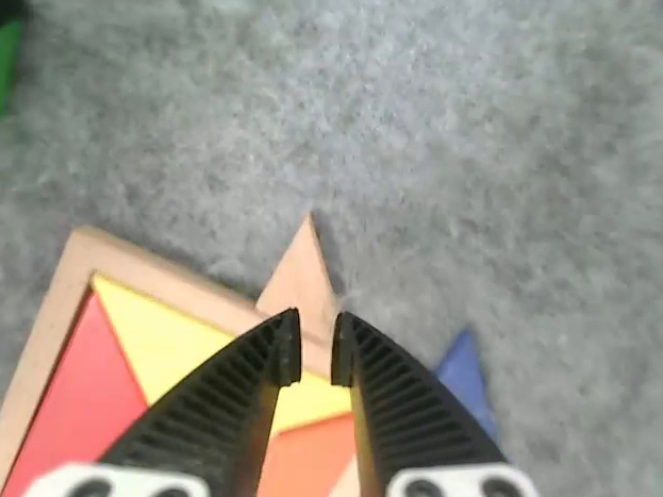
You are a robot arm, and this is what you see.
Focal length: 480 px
Report the depth value at the dark blue triangle at x=461, y=369. In cm, please. Just the number.
=> 16.1
Is distance camera to the pale triangle at x=302, y=274 smaller than 9 centimetres? Answer yes or no.
=> No
Could you estimate how far pixel x=400, y=359 is from the camera? In cm, please. Just the number.
=> 11.1
What's the camera depth reading for pixel x=408, y=85? In cm, please. Just the number.
=> 14.5
Give me the depth of pixel x=557, y=39. In cm, please. Just the number.
=> 14.4
Give me the range from the camera to pixel x=413, y=118. In cm, please. Just the number.
=> 14.7
Length of the straight line joining the pale triangle at x=302, y=274 and the dark blue triangle at x=461, y=369? In cm, please. Just the number.
=> 6.1
Work out how far pixel x=518, y=129 is from the camera's viewpoint. In cm, please. Just the number.
=> 15.0
